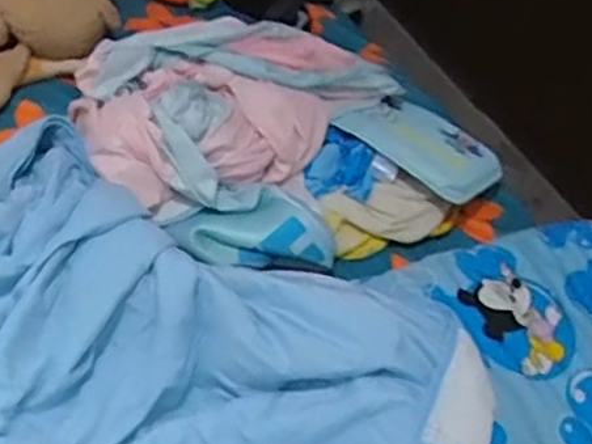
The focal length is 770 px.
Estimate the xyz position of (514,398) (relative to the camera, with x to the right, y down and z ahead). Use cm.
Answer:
(24.2, 19.9, 91.2)

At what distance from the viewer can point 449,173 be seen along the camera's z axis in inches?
50.83

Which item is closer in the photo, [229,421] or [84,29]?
[229,421]

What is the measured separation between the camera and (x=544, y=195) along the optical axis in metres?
2.288

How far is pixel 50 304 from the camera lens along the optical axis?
0.939 metres

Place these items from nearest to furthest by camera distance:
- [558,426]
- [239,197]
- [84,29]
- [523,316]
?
1. [558,426]
2. [523,316]
3. [239,197]
4. [84,29]

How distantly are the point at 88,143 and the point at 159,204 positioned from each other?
0.143m

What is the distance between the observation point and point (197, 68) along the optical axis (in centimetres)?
123.6

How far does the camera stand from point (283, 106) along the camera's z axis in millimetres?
1229

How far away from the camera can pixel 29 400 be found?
910 mm

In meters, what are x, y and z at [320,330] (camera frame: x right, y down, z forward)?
(0.027, 0.130, 0.933)

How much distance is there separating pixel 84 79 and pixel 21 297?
454mm

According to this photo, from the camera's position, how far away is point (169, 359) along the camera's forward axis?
37.26 inches

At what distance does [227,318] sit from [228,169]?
1.032 ft

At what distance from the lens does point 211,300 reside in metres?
0.944

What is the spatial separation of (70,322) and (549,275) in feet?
2.069

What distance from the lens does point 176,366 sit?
943mm

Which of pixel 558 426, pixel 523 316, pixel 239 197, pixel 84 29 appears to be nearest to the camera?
pixel 558 426

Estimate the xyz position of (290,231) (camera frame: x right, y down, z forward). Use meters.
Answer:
(-0.011, 0.014, 1.159)

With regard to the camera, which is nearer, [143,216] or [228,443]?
[228,443]

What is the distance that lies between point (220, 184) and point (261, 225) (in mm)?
89

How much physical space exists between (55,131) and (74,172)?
0.254ft

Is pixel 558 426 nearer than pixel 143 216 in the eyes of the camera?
Yes
